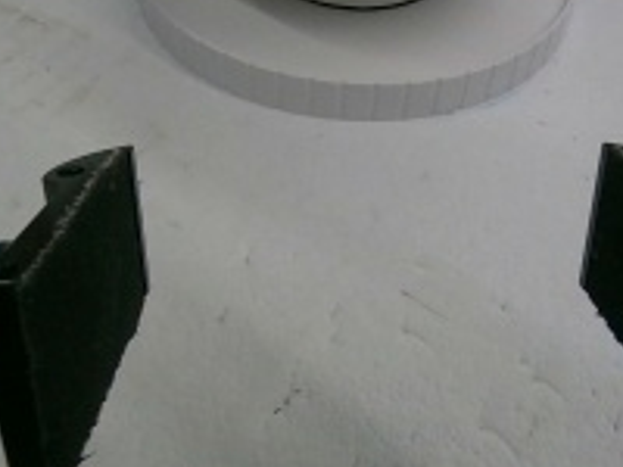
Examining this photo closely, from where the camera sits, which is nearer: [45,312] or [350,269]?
[45,312]

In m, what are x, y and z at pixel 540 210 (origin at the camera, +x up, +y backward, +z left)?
(0.007, -0.195, -0.066)

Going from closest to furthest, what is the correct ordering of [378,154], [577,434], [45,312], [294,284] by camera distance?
[45,312] → [577,434] → [294,284] → [378,154]

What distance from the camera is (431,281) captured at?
17.9 cm

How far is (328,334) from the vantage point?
0.169 meters

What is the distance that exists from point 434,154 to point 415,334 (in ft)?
0.209

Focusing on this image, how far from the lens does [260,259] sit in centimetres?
18.2

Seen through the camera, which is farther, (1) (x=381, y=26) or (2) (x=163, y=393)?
(1) (x=381, y=26)

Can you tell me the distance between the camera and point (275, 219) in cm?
19.0

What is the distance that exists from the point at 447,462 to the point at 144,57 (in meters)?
0.163

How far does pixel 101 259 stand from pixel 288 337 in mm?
80

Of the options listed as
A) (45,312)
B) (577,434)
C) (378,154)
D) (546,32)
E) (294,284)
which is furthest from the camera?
(546,32)

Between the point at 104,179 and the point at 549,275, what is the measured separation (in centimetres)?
12.7

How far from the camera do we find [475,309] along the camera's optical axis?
0.174 m

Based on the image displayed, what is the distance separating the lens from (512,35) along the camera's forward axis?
0.227 m

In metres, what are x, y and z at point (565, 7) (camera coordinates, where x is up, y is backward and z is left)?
(0.079, -0.236, -0.089)

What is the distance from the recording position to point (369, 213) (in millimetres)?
193

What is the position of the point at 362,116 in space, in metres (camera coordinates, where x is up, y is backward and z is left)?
(0.037, -0.215, -0.016)

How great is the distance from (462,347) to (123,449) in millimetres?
83

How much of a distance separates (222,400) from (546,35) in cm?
16.1

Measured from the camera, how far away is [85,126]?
211 mm

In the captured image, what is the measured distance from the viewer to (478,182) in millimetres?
201

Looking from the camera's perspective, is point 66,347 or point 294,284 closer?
point 66,347
